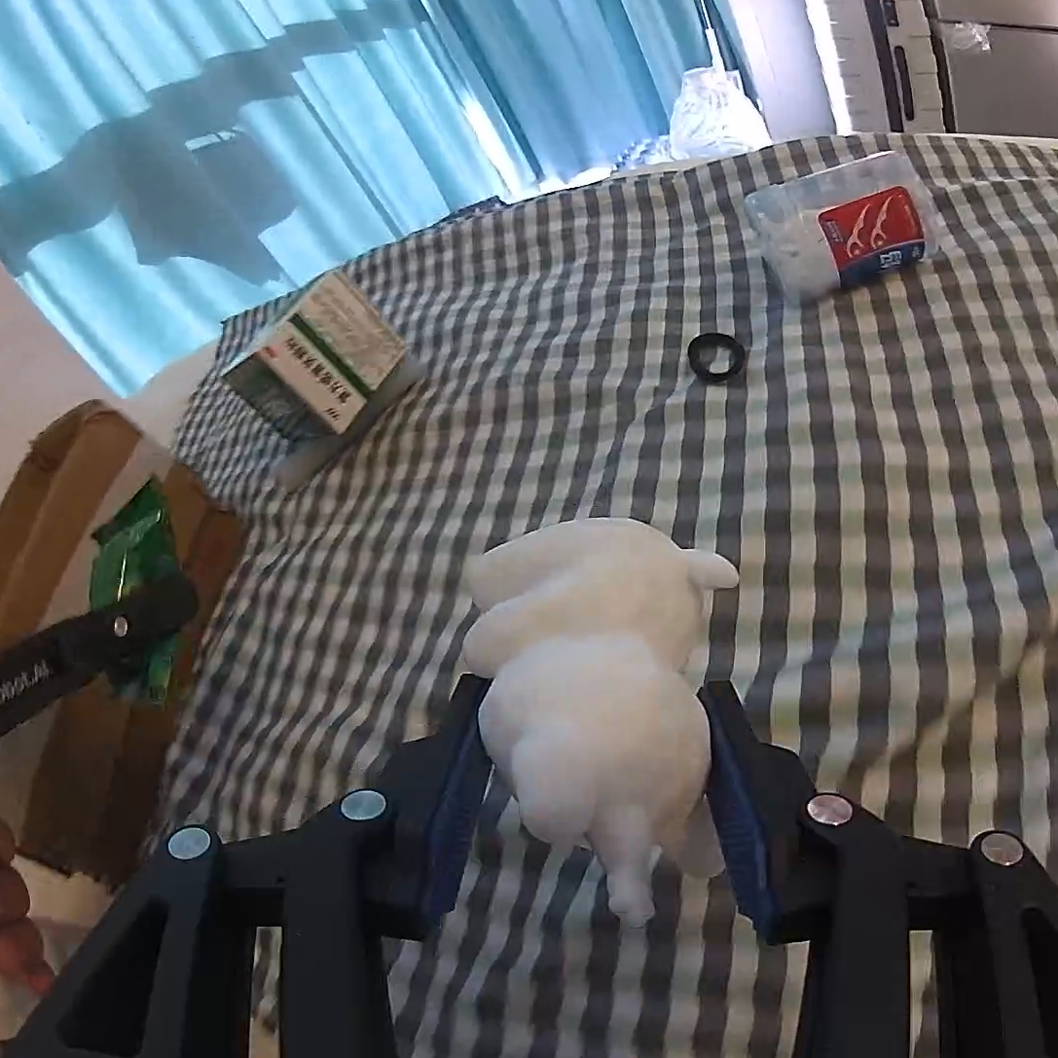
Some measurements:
Prompt: If a second camera were placed far out along the first camera's view direction, facing back at it, which object would it see as more distant, the white plush toy or the sachet located at x=130, y=567?
Response: the white plush toy

Prompt: For which would a laser rangefinder at the camera measure a longer light flight time: the white plush toy or the sachet located at x=130, y=567?
Response: the sachet

Prompt: To move the view from the white plush toy over to the sachet located at x=130, y=567, should the frame pan left or right?
Response: left

Prompt: Turn this picture upside down. Is the sachet located at x=130, y=567 then on the right or left of the white plush toy?
Response: right

